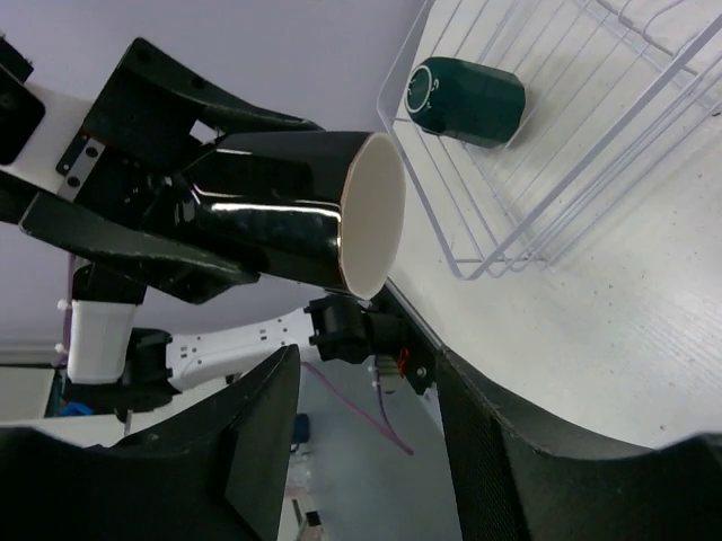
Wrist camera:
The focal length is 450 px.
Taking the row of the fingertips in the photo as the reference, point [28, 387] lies below it.
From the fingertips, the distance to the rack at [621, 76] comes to 0.401 m.
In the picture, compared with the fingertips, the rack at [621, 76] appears higher.
